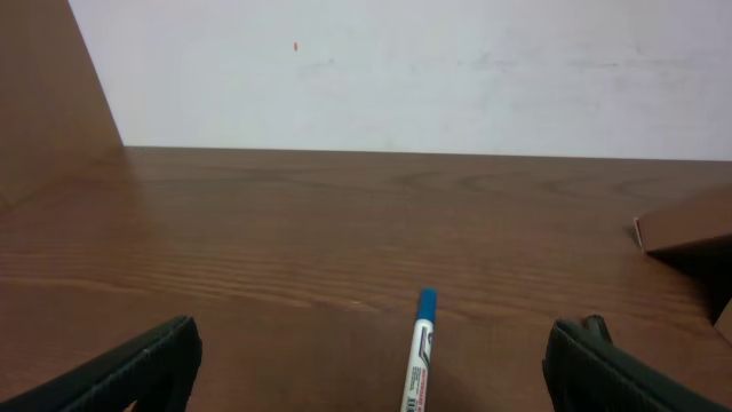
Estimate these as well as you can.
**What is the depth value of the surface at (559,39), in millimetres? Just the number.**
514

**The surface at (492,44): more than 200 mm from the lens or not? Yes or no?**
yes

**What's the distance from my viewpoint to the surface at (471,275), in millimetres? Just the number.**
366

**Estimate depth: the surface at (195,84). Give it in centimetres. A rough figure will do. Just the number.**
63

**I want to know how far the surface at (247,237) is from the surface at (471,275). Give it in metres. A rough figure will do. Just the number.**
0.26

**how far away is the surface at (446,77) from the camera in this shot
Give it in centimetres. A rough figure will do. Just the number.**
56

